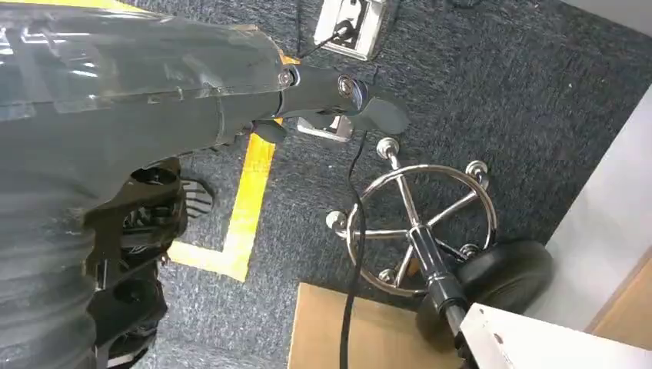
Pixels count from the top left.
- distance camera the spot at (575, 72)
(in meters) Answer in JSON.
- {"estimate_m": 0.687}
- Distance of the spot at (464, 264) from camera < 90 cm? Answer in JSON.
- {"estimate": true}
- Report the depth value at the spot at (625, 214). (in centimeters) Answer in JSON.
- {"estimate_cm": 65.1}
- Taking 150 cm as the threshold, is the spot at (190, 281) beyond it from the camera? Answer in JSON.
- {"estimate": false}
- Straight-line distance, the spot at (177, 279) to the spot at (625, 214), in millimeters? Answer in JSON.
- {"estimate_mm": 1022}
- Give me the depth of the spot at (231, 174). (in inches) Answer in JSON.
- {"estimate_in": 30.4}
